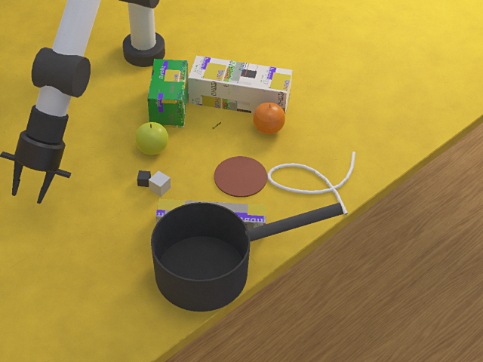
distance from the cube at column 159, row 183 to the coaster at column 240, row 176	0.5 ft
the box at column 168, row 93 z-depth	5.9 ft
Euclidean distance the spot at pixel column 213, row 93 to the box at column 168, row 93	0.3 ft
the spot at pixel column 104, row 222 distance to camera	5.5 ft
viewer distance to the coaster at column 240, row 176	5.8 ft
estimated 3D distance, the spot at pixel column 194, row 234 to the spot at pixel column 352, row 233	4.0 ft
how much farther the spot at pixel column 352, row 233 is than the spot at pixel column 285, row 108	3.1 ft
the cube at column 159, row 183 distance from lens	5.6 ft
